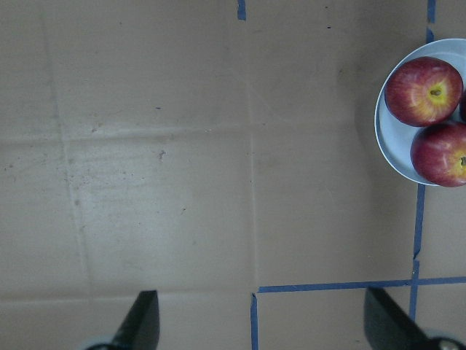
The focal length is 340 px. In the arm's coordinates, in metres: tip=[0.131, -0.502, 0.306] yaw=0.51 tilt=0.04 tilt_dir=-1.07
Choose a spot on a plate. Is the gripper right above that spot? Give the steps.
Plate: pixel (395, 135)
Going straight down, the gripper lands at: (245, 187)
Gap right in the image ~ 0.196 m
Gap up in the image ~ 0.064 m
Image right, in the arm's axes = (cos(yaw), sin(yaw)) = (cos(0.51), sin(0.51)) = (0.873, 0.488)
Image up, in the arm's axes = (-sin(yaw), cos(yaw)) = (-0.488, 0.873)
Move = gap right * image right + gap up * image up = 0.196 * (0.873, 0.488) + 0.064 * (-0.488, 0.873) = (0.140, 0.152) m
New position = tip + move = (0.131, -0.502) + (0.140, 0.152) = (0.271, -0.350) m
Distance to move = sqrt(0.140**2 + 0.152**2) = 0.207 m
Lined up (within 0.02 m)? 0.207 >= 0.02, so no
